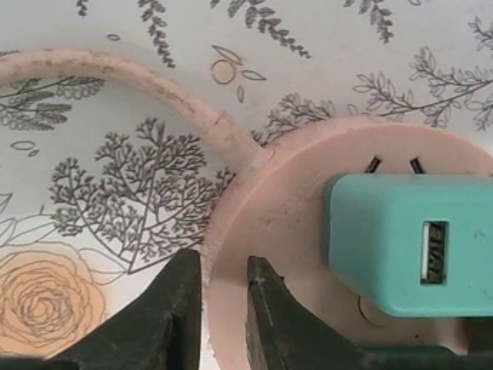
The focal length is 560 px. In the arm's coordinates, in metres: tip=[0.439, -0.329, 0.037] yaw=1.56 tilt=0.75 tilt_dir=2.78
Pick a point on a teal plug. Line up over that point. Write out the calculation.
Teal plug: at (423, 243)
Where the gripper would land: (220, 264)
Error right in the image ≈ 0.026 m
Error up in the image ≈ 0.016 m
Image right, in the arm's axes = (cos(yaw), sin(yaw)) = (cos(1.56), sin(1.56)) = (0.011, 1.000)
Image up, in the arm's axes = (-sin(yaw), cos(yaw)) = (-1.000, 0.011)
Move = error right · image right + error up · image up = 0.026 · (0.011, 1.000) + 0.016 · (-1.000, 0.011) = (-0.016, 0.026) m
Target = tip + move = (0.439, -0.329) + (-0.016, 0.026) = (0.423, -0.303) m
Length of the move = √((-0.016)² + 0.026²) = 0.031 m
Lined up to begin with (within 0.02 m)? 0.031 ≥ 0.02, so no
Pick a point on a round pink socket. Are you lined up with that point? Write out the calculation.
Round pink socket: at (267, 215)
Where the gripper would land: (220, 264)
Error right in the image ≈ 0.011 m
Error up in the image ≈ 0.014 m
Image right, in the arm's axes = (cos(yaw), sin(yaw)) = (cos(1.56), sin(1.56)) = (0.011, 1.000)
Image up, in the arm's axes = (-sin(yaw), cos(yaw)) = (-1.000, 0.011)
Move = error right · image right + error up · image up = 0.011 · (0.011, 1.000) + 0.014 · (-1.000, 0.011) = (-0.014, 0.011) m
Target = tip + move = (0.439, -0.329) + (-0.014, 0.011) = (0.425, -0.318) m
Length of the move = √((-0.014)² + 0.011²) = 0.018 m
Lined up (within 0.02 m)? 0.018 < 0.02, so yes
